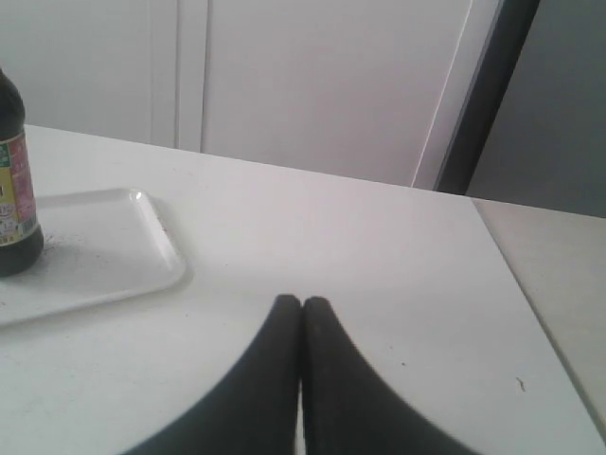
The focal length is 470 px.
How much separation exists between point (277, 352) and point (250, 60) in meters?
1.04

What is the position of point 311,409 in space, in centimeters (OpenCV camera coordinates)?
(0.2, 3.5, 8.1)

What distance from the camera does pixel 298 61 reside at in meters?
1.05

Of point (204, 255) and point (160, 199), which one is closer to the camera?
point (204, 255)

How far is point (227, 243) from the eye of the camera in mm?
531

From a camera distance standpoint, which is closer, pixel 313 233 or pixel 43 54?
pixel 313 233

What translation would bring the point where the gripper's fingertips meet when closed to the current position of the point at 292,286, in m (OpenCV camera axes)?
(-0.009, 0.050, 0.361)

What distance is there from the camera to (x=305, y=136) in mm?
1134

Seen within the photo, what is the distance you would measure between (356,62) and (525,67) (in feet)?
1.12

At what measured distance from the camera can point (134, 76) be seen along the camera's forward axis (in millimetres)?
1095

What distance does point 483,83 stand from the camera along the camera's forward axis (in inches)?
39.03

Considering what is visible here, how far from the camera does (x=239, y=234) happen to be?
547mm

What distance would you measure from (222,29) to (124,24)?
217mm

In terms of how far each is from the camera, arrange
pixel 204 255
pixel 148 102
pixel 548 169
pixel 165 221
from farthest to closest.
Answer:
1. pixel 148 102
2. pixel 548 169
3. pixel 165 221
4. pixel 204 255

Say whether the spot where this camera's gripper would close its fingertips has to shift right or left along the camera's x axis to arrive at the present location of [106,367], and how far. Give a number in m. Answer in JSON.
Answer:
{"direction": "left", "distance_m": 0.152}

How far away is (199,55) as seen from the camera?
3.500 ft

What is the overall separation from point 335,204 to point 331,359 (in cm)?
56.2

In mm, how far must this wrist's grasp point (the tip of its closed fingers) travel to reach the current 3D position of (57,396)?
301

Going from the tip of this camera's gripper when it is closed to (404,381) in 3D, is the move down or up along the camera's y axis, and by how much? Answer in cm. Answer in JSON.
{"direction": "down", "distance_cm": 11.5}

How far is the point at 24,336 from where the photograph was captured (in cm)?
38.2

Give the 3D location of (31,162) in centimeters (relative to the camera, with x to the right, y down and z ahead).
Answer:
(-35.7, -6.0, 62.3)

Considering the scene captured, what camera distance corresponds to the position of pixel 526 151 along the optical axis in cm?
101.0

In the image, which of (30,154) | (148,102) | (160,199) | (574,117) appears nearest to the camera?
(160,199)

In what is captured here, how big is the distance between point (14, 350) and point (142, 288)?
0.362ft

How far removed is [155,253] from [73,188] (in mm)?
174

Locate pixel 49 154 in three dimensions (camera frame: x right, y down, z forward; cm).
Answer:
(-34.6, -7.2, 64.8)

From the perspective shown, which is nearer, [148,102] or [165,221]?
[165,221]
